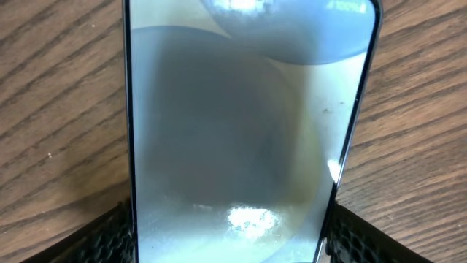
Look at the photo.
| the phone gripper-relative location | 5 mm to the right / 57 mm up / 6 mm forward |
